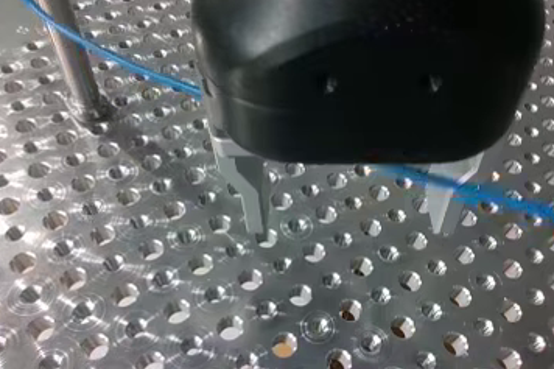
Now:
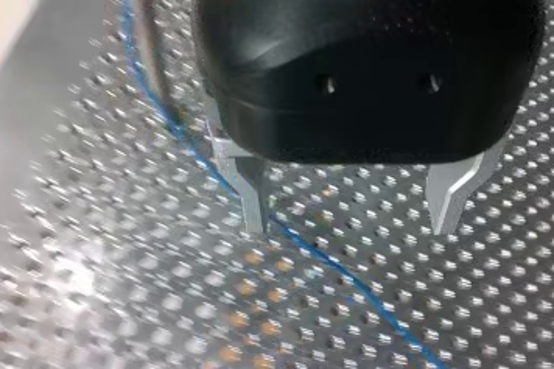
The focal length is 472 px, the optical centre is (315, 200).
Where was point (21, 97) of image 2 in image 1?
out of view
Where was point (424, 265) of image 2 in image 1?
[494, 343]
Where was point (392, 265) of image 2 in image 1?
[436, 340]
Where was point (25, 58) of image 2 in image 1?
out of view
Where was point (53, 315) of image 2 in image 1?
out of view
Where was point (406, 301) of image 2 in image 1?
out of view
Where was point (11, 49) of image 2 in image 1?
out of view
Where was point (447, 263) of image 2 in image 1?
[537, 342]
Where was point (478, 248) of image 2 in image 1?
out of view
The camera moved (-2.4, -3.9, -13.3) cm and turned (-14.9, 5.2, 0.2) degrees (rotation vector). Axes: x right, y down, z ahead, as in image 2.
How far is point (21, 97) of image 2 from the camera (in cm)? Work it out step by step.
Same point in image 1: out of view, so can't triangulate
Depth by eye ≈ 31.2 cm
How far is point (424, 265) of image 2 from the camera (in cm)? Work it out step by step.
Same point in image 1: (494, 343)
Lens distortion: small
Without the rotation = (494, 343) rotated by (14.9, -5.2, -0.2) degrees = (440, 213)
Shift in y = 213 − 265 = -52 px
Pixels from centre = 213 − 200 = 13 px
Depth = (focal length × move down − pixels from centre × move ahead) / shift = (472 × (-3.9) − 13 × (-13.3)) / (-52) = (-1840.8 − (-172.9)) / (-52) = -1667.9 / (-52) = 32.1 cm
